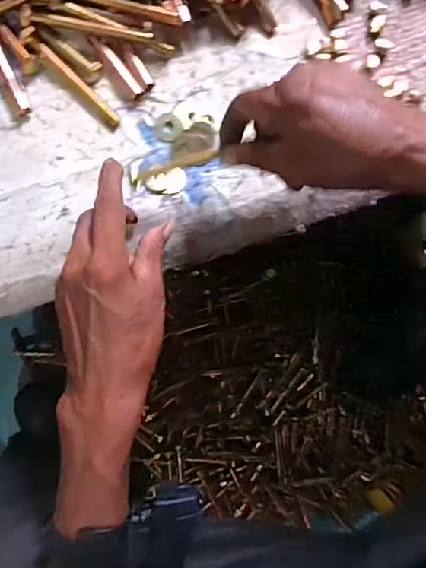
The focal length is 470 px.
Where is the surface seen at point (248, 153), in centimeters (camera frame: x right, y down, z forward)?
(2.5, -9.3, 33.1)

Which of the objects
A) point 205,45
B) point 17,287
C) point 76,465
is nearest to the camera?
point 76,465

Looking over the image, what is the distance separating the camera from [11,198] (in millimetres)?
380

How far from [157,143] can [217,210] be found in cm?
7.9

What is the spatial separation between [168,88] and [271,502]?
2.291 feet

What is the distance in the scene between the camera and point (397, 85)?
0.416 m

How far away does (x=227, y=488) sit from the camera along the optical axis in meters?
0.815

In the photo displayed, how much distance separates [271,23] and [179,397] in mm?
553

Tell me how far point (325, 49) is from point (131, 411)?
13.75 inches

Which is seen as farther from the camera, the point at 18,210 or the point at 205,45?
the point at 205,45

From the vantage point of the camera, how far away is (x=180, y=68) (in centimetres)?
40.9

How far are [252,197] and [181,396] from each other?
457 mm

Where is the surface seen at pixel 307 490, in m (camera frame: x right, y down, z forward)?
(0.163, 0.356, 0.830)

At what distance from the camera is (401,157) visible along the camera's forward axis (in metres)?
0.273

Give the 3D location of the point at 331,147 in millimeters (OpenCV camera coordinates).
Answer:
(72, -82, 284)

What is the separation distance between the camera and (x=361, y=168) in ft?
0.937

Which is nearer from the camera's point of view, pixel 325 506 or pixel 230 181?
pixel 230 181

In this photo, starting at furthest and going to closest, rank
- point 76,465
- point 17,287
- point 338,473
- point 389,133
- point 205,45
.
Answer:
point 338,473, point 205,45, point 17,287, point 76,465, point 389,133

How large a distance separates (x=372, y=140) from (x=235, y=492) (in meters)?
0.698

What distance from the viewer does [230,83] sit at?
0.412 metres

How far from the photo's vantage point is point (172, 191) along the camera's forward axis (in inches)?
15.60

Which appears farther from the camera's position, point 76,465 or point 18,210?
point 18,210

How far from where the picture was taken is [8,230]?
375mm
